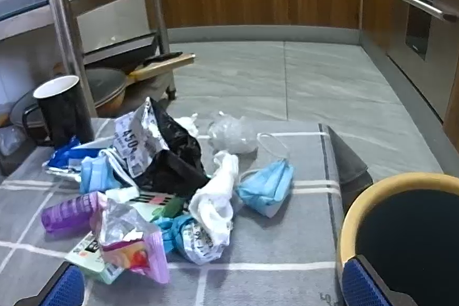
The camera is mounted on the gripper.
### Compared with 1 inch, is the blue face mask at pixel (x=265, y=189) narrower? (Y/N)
N

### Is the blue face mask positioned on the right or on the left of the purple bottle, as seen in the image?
right

